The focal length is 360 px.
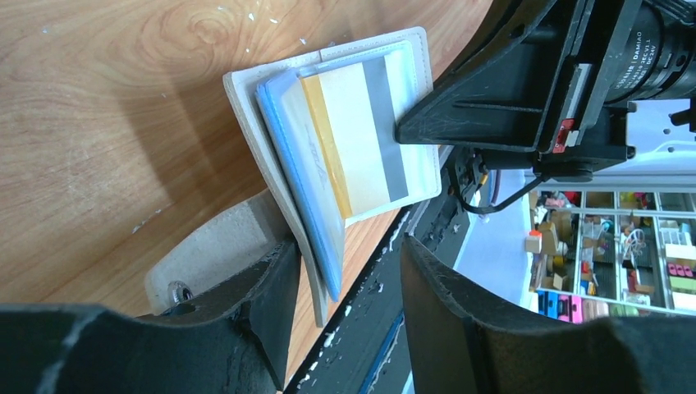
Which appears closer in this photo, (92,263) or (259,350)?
(259,350)

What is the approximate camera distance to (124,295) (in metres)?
0.122

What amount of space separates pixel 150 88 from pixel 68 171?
4.0 cm

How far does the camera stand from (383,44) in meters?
0.183

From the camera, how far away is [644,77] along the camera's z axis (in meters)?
0.194

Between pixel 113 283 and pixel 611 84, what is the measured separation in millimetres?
238

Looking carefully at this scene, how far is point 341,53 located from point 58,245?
140mm

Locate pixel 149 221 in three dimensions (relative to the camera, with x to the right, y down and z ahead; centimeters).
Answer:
(-7.4, 0.8, 12.8)

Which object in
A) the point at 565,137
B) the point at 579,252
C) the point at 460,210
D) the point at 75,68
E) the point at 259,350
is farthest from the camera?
the point at 579,252

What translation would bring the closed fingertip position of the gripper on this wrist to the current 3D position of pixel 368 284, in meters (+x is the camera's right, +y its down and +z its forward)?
(0.012, 0.043, 0.107)

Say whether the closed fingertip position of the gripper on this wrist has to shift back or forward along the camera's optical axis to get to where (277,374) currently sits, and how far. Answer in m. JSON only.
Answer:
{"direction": "back", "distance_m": 0.052}

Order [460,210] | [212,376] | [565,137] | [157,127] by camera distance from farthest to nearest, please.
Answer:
[460,210] > [565,137] > [157,127] > [212,376]

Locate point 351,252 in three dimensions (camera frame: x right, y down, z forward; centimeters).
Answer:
(-0.2, 3.4, 23.5)

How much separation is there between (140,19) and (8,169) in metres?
0.064

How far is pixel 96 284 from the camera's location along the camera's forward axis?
4.50 inches

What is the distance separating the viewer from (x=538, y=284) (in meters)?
4.041

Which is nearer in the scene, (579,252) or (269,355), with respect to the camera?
(269,355)

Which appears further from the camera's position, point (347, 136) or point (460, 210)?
point (460, 210)

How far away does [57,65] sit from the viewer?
0.343 feet

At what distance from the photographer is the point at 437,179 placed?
222mm

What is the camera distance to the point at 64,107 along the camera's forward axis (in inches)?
4.18

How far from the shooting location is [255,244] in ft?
0.454

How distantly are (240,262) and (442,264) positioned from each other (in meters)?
0.075

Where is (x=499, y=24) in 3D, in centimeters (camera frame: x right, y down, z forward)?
(8.0, -9.7, 19.4)

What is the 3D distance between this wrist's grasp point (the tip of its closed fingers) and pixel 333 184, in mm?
47

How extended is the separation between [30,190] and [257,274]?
7.0 centimetres

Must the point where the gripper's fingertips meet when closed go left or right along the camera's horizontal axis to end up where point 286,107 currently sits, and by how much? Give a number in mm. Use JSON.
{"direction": "left", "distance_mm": 22}
